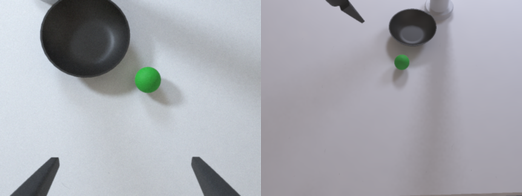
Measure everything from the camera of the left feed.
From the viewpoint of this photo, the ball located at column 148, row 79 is 31 cm away.
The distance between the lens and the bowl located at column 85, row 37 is 35 cm.
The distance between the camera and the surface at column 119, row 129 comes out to 34 cm.
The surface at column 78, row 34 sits 35 cm from the camera.
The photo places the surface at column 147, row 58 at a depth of 36 cm.
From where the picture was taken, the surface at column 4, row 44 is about 34 cm away.
